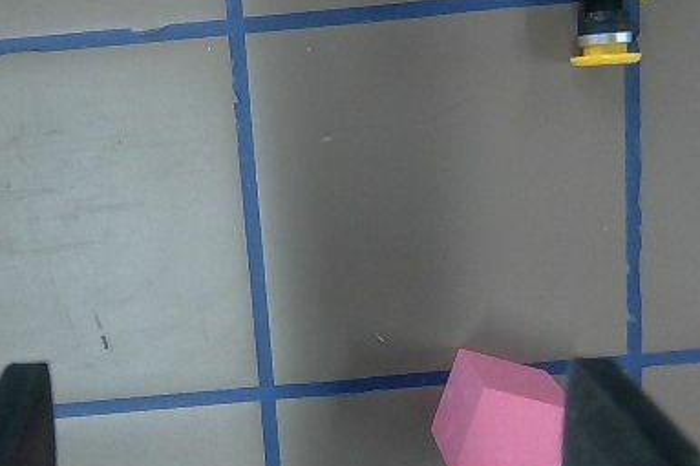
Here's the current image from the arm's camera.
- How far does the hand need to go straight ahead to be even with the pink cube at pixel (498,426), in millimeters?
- I'd say 306 millimeters.
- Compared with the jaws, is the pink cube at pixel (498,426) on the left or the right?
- Going by the photo, right.
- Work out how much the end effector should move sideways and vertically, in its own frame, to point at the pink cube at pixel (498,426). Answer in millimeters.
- Move 126 millimeters right and 176 millimeters down.
